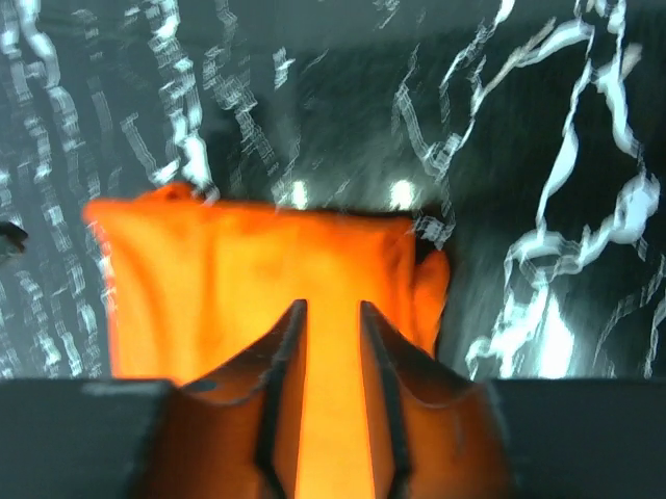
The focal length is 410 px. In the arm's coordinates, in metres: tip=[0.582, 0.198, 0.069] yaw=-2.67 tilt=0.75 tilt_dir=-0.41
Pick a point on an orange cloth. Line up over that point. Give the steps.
Orange cloth: pixel (206, 276)
Going straight down, the gripper lands at: (365, 283)
Error right in the picture: about -0.101 m
Error up in the picture: about -0.017 m
Picture right, in the arm's axes = (cos(yaw), sin(yaw)) = (cos(-2.67), sin(-2.67)) = (-0.891, -0.454)
Picture up, in the arm's axes = (-sin(yaw), cos(yaw)) = (0.454, -0.891)
Move = error right * picture right + error up * picture up = -0.101 * (-0.891, -0.454) + (-0.017) * (0.454, -0.891) = (0.082, 0.061) m
Goal = tip + move = (0.582, 0.198) + (0.082, 0.061) = (0.664, 0.259) m
Distance to move = sqrt(0.082^2 + 0.061^2) = 0.102 m
Already lined up (within 0.02 m)? 0.102 >= 0.02, so no
